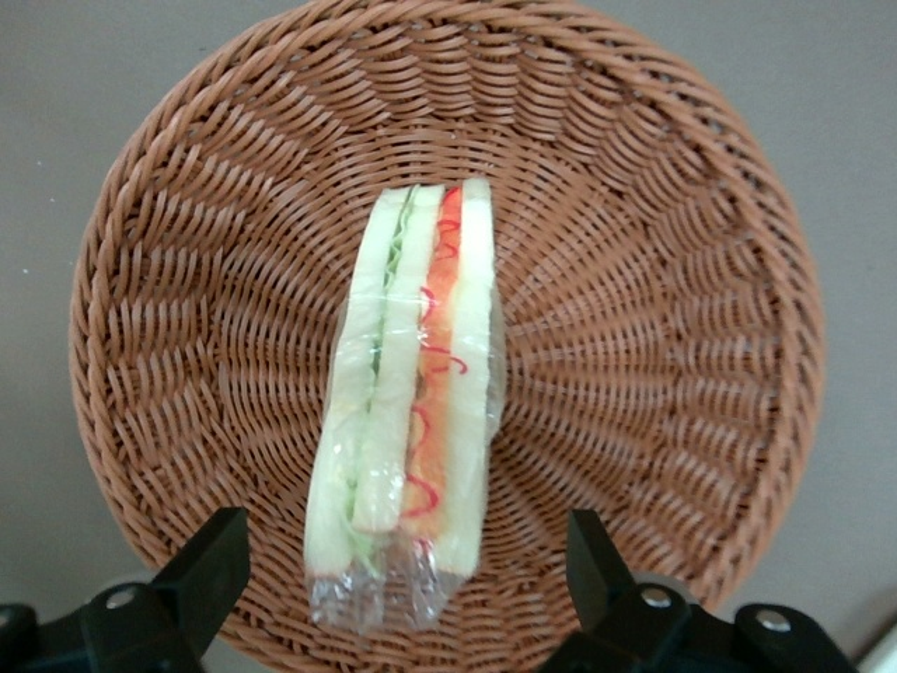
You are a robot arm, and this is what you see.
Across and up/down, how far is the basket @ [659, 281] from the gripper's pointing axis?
right: 0.106 m, up: 0.066 m
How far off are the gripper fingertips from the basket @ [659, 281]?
0.156 m
